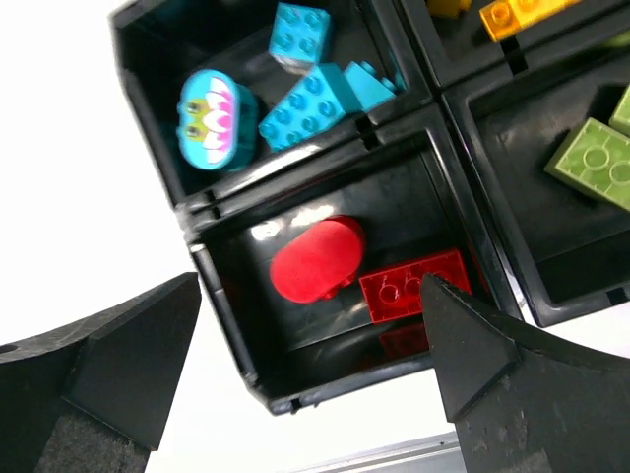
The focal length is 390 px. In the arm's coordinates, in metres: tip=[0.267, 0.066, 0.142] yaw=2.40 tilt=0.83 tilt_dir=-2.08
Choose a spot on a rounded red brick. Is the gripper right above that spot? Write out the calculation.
Rounded red brick: pixel (317, 259)
Spot straight below the gripper: (352, 254)
Gap right in the picture ≈ -0.022 m
Gap up in the picture ≈ -0.003 m
Picture right, in the arm's axes = (cos(yaw), sin(yaw)) = (cos(2.40), sin(2.40)) = (-0.737, 0.675)
Picture up, in the arm's axes = (-sin(yaw), cos(yaw)) = (-0.675, -0.737)
Move = gap right × picture right + gap up × picture up = -0.022 × (-0.737, 0.675) + (-0.003) × (-0.675, -0.737) = (0.018, -0.013) m
Target = tip + move = (0.267, 0.066) + (0.018, -0.013) = (0.285, 0.053) m
Length of the move = √(0.018² + (-0.013)²) = 0.022 m
Lined up (within 0.02 m)? 0.022 ≥ 0.02, so no
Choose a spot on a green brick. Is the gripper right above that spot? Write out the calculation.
Green brick: pixel (596, 163)
Spot straight below the gripper: (352, 254)
Gap right in the picture ≈ 0.134 m
Gap up in the picture ≈ 0.054 m
Picture right, in the arm's axes = (cos(yaw), sin(yaw)) = (cos(2.40), sin(2.40)) = (-0.737, 0.675)
Picture up, in the arm's axes = (-sin(yaw), cos(yaw)) = (-0.675, -0.737)
Move = gap right × picture right + gap up × picture up = 0.134 × (-0.737, 0.675) + 0.054 × (-0.675, -0.737) = (-0.135, 0.051) m
Target = tip + move = (0.267, 0.066) + (-0.135, 0.051) = (0.132, 0.117) m
Length of the move = √((-0.135)² + 0.051²) = 0.144 m
Lined up (within 0.02 m)? 0.144 ≥ 0.02, so no
